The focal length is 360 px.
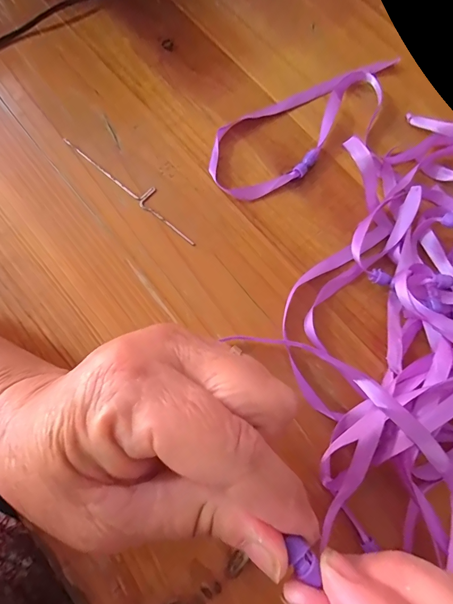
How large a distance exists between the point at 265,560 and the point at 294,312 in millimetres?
148

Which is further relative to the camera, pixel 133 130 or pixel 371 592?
pixel 133 130

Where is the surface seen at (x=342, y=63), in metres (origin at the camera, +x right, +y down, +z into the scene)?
(0.091, -0.188, 0.285)

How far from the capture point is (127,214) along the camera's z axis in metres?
0.25

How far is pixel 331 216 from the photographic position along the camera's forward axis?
254 millimetres

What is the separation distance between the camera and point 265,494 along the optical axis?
0.327ft

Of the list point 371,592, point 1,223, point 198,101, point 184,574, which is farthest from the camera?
point 198,101

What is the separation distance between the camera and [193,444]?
0.10m

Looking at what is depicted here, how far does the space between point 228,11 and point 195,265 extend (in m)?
0.21

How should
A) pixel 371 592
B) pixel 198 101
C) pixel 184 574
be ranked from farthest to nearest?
1. pixel 198 101
2. pixel 184 574
3. pixel 371 592

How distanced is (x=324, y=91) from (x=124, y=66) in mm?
154

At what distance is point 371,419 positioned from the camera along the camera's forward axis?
0.655ft

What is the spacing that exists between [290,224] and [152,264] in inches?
3.89

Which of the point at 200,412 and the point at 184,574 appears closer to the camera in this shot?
the point at 200,412

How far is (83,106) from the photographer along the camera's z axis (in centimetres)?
27.0

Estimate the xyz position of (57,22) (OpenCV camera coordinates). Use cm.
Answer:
(-13.5, -22.3, 29.0)

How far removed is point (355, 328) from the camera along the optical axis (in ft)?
0.78

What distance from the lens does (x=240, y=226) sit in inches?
9.85

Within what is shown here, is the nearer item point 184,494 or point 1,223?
point 184,494

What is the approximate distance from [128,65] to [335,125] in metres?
0.16

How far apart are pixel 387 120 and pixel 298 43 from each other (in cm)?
9.4

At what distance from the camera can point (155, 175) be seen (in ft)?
0.85

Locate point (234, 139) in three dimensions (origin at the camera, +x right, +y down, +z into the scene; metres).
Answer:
(0.006, -0.120, 0.268)
